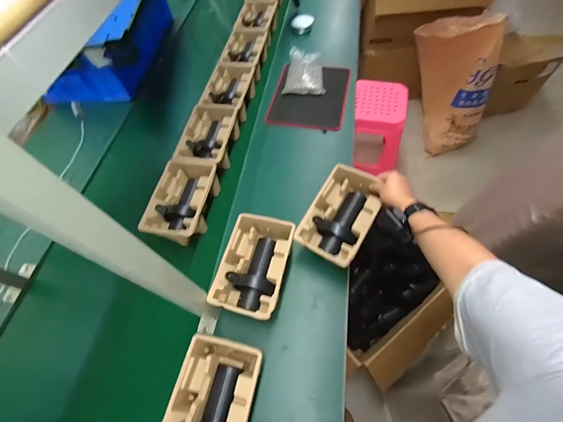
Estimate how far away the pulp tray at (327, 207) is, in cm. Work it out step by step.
Opposite edges: (364, 171), (318, 255)
Physical size ≈ 22.9 cm
Apparent size = √((364 - 318)² + (255 - 171)²) = 96 px
Focal length ≈ 280 px
Depth = focal length · physical size / apparent size = 280 · 22.9 / 96 = 66.8 cm
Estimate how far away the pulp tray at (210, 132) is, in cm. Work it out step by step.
Opposite edges: (235, 107), (221, 168)
Physical size ≈ 19.8 cm
Apparent size = √((235 - 221)² + (168 - 107)²) = 63 px
Depth = focal length · physical size / apparent size = 280 · 19.8 / 63 = 88.0 cm
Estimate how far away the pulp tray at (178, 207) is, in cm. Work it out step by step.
Opposite edges: (207, 161), (179, 244)
Physical size ≈ 24.9 cm
Apparent size = √((207 - 179)² + (244 - 161)²) = 88 px
Depth = focal length · physical size / apparent size = 280 · 24.9 / 88 = 79.2 cm
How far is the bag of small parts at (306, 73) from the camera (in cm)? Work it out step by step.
Opposite edges: (295, 46), (295, 94)
Physical size ≈ 18.4 cm
Apparent size = 94 - 46 = 48 px
Depth = focal length · physical size / apparent size = 280 · 18.4 / 48 = 107.3 cm
